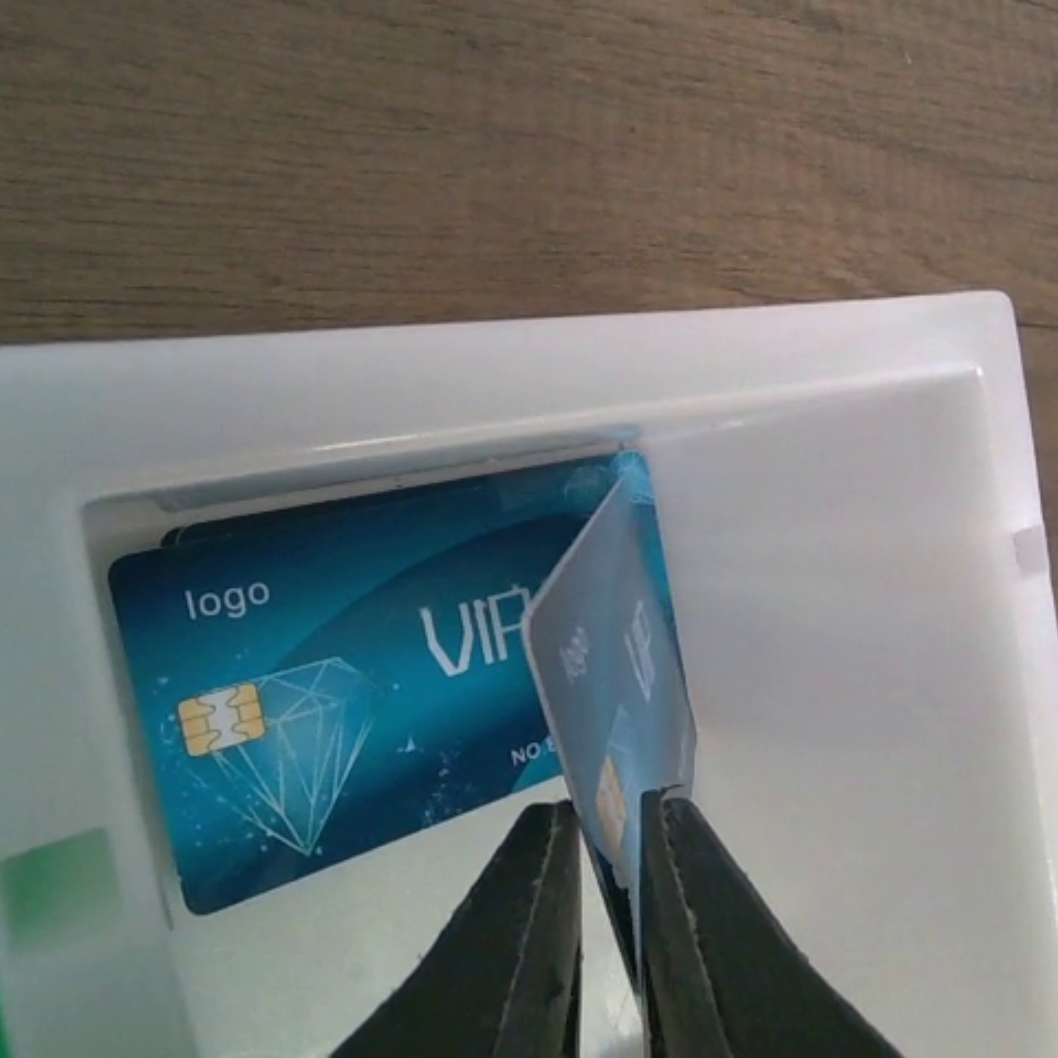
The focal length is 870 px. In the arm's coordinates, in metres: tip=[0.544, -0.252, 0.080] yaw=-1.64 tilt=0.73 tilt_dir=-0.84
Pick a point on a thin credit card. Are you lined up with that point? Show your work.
Thin credit card: pixel (336, 684)
Spot straight below the gripper: (611, 851)
Offset right in the picture ≈ -0.016 m
Offset up in the picture ≈ 0.014 m
Picture right, in the arm's axes = (cos(yaw), sin(yaw)) = (cos(-1.64), sin(-1.64)) = (-0.069, -0.998)
Picture up, in the arm's axes = (-sin(yaw), cos(yaw)) = (0.998, -0.069)
Move = offset right · picture right + offset up · picture up = -0.016 · (-0.069, -0.998) + 0.014 · (0.998, -0.069) = (0.015, 0.015) m
Target = tip + move = (0.544, -0.252) + (0.015, 0.015) = (0.559, -0.237) m
Length of the move = √(0.015² + 0.015²) = 0.021 m
Lined up (within 0.02 m)? 0.021 ≥ 0.02, so no
